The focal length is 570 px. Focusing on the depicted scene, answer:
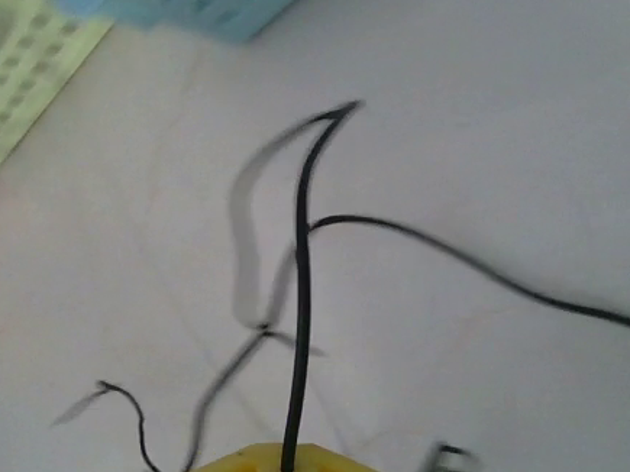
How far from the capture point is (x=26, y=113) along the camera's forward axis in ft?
1.037

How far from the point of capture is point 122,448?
296mm

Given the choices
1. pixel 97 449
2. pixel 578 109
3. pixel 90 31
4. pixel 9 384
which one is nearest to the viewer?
pixel 578 109

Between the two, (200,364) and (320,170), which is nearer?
(320,170)

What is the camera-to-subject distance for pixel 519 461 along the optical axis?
185 millimetres

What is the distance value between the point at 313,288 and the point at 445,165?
0.230 feet

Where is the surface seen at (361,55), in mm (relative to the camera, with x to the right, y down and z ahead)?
(17, -66, 214)

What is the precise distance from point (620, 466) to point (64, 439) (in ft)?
0.961

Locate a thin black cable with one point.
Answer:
(299, 342)

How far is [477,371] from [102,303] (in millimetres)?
203

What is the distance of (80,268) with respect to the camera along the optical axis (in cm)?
31.2

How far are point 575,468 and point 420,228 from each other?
90 millimetres

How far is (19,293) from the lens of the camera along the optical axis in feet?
1.145

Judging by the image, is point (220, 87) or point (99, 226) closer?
point (220, 87)

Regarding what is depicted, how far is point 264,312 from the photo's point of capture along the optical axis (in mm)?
241

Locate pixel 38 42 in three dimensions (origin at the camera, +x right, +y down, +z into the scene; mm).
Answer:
(-133, -93, 270)

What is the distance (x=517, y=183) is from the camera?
185mm

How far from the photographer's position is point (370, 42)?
21.2 cm
